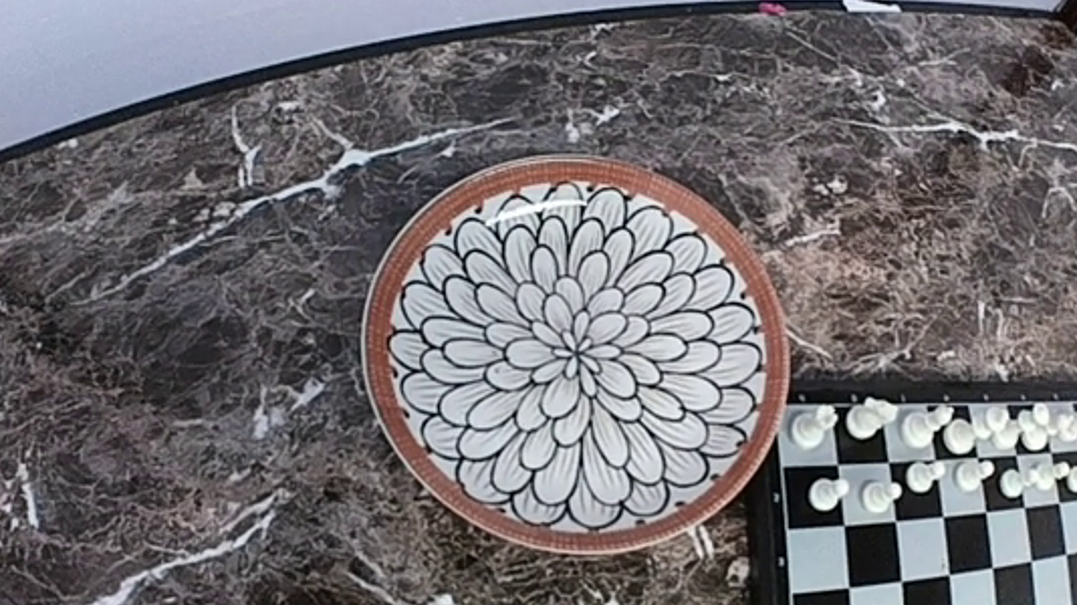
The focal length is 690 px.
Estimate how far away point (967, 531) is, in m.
0.317
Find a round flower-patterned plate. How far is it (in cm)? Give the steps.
Position in the image: (575, 345)
Edges: (364, 354), (787, 354)
Size in pixels = 787 − 364 = 423 px
Real size ≈ 20.4 cm
Distance = focal length × real size ÷ size in pixels = 690 × 20.4 ÷ 423 = 33.3 cm
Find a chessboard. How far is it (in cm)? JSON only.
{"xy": [1001, 601], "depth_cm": 30.2}
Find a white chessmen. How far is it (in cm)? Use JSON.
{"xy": [809, 430], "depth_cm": 32.6}
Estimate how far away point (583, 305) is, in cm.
36.1
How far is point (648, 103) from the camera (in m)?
0.435
